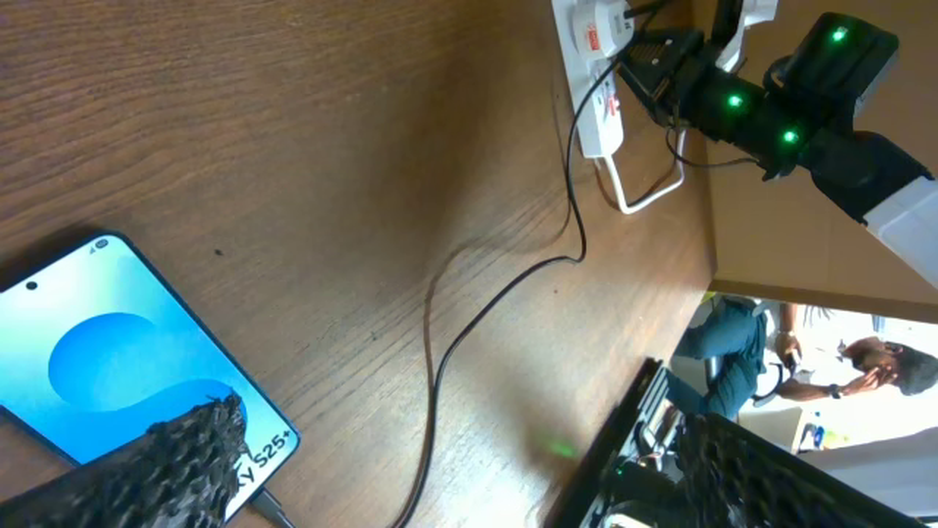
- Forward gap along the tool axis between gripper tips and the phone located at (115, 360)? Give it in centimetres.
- About 10.1 centimetres along the axis.
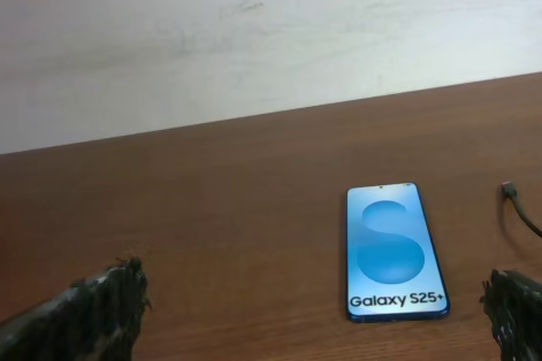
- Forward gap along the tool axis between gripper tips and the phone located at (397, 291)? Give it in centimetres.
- About 14.0 centimetres along the axis.
